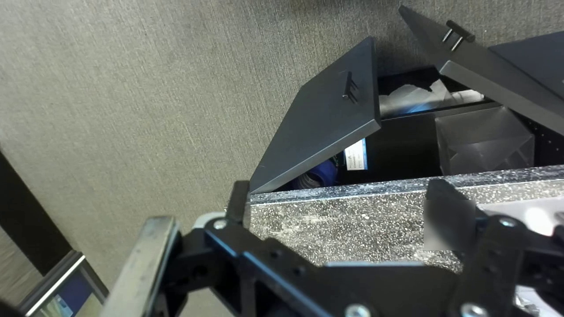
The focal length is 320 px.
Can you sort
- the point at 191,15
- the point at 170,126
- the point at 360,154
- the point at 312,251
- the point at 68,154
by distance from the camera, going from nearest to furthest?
1. the point at 312,251
2. the point at 360,154
3. the point at 191,15
4. the point at 170,126
5. the point at 68,154

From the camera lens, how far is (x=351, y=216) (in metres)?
0.556

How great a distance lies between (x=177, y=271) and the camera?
9.4cm

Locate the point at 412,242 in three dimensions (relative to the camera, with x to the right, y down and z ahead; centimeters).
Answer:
(22.3, 14.2, 55.4)

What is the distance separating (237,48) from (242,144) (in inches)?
18.03

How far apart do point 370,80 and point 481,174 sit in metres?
0.301

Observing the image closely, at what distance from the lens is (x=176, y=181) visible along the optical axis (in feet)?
5.973

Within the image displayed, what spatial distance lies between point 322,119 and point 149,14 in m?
1.066

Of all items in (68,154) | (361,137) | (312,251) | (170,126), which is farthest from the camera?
(68,154)

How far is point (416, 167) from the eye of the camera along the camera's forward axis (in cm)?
88.3

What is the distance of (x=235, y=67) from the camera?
1.399 metres

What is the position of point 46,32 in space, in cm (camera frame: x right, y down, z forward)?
(-112.0, -60.3, 153.7)

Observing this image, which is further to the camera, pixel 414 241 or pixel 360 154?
pixel 360 154

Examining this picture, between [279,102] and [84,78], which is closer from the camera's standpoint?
[279,102]

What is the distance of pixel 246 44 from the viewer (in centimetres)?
133.9

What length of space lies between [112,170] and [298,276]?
208.0cm

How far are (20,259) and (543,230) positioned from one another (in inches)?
114.95

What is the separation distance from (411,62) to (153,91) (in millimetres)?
1164

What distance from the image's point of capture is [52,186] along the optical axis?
6.934 feet

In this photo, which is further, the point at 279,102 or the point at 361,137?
the point at 279,102

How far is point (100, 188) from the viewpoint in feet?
6.577

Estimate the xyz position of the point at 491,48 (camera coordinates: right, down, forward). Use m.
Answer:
(0.705, -0.374, 1.089)

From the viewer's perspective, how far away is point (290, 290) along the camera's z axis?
0.263 feet
